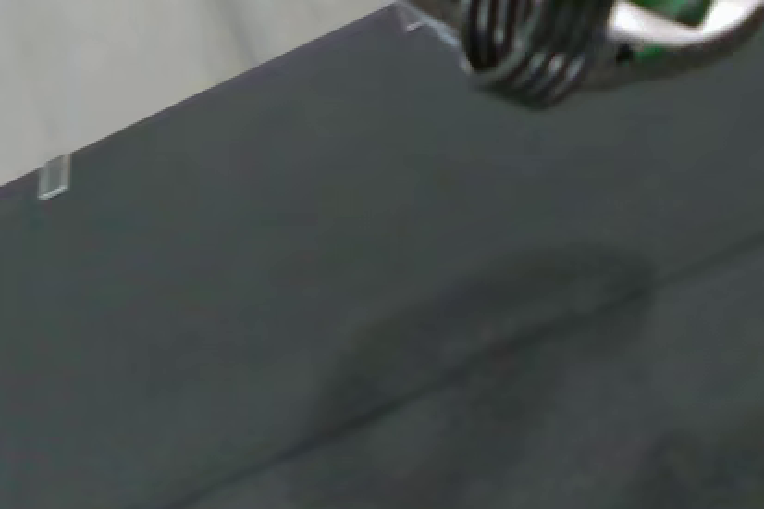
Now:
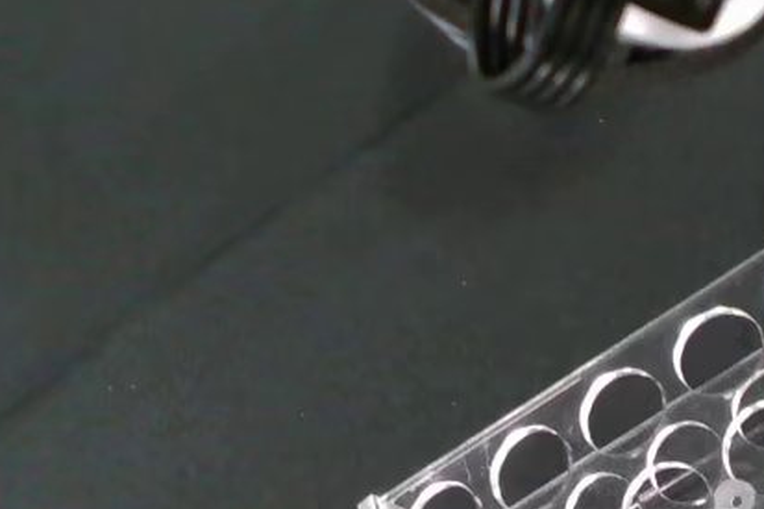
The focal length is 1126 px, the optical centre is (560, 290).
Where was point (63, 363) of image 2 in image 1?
out of view
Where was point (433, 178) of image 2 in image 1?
[334, 500]
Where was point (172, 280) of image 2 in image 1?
out of view
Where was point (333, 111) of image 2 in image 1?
[262, 419]
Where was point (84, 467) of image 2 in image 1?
out of view
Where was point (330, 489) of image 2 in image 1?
out of view
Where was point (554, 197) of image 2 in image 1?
out of view
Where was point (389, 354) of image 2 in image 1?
out of view
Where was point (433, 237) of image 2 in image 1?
out of view
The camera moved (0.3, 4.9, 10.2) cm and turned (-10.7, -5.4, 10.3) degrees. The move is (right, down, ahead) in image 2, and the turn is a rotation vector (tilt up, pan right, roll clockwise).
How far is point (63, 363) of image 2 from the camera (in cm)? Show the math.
Same point in image 1: out of view, so can't triangulate
Depth by eye ~ 45.1 cm
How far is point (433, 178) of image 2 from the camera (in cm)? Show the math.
Same point in image 1: (334, 500)
Lens distortion: small
Corrected for the turn = (334, 500) rotated by (10.7, 5.4, -10.3) degrees = (467, 313)
Parallax in y = 313 - 178 = 135 px
Pixels from centre = 313 - 290 = 23 px
Depth = (focal length * move down - pixels from centre * move ahead) / parallax = (1126 * 4.9 - 23 * 10.2) / 135 = (5517.4 - 234.6) / 135 = 5282.8 / 135 = 39.1 cm
